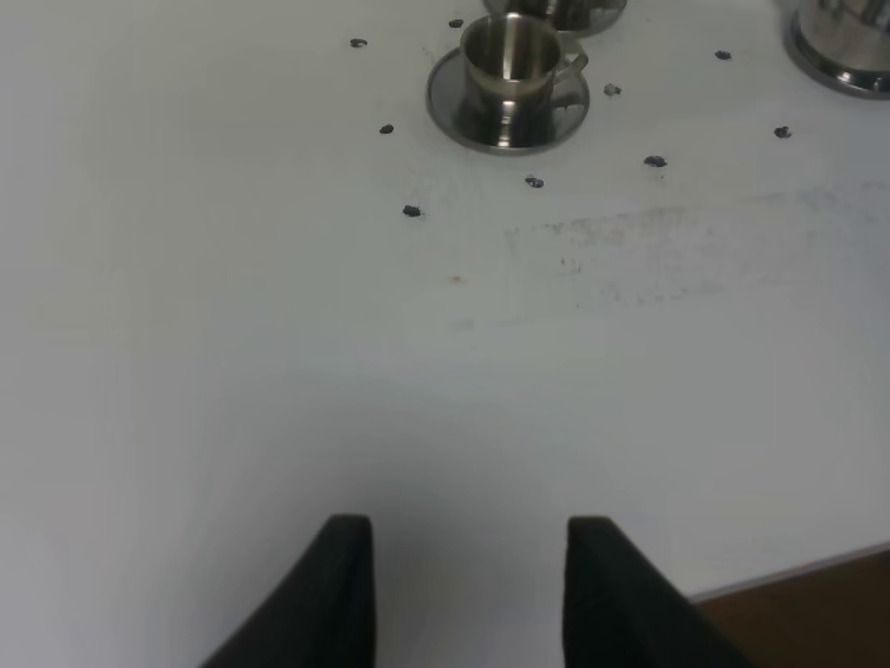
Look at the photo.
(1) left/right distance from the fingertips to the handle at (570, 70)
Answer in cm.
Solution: right 6.6 centimeters
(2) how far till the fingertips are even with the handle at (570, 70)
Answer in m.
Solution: about 0.398 meters
